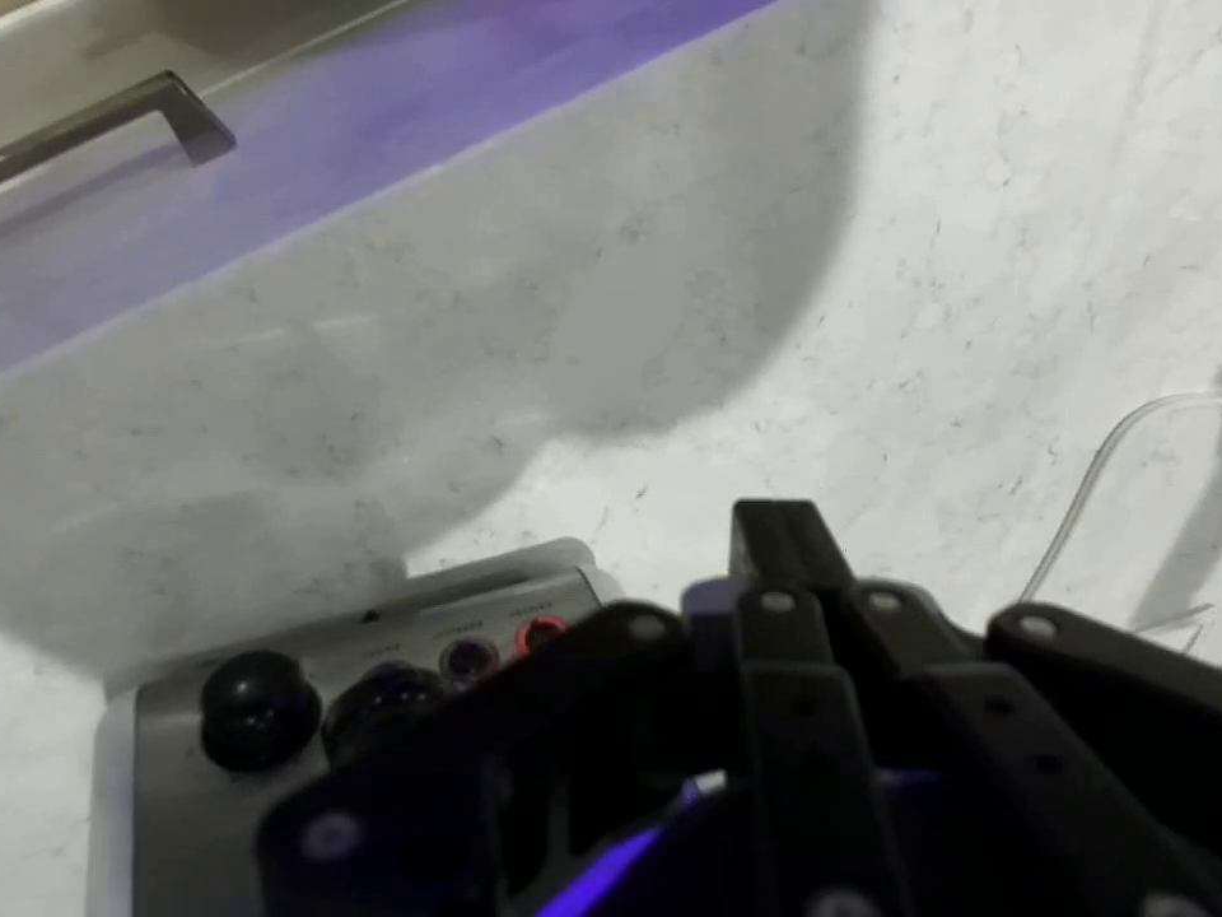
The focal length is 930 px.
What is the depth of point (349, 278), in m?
0.235
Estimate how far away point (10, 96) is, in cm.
59.5
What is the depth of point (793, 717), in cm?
9.5
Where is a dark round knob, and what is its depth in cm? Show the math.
Location: (259, 698)
Endpoints: (258, 651), (263, 769)
Apparent size = √((263 − 258)² + (769 − 651)²) = 118 px
Real size ≈ 2.9 cm
Depth = focal length × real size ÷ apparent size = 930 × 2.9 ÷ 118 = 22.9 cm
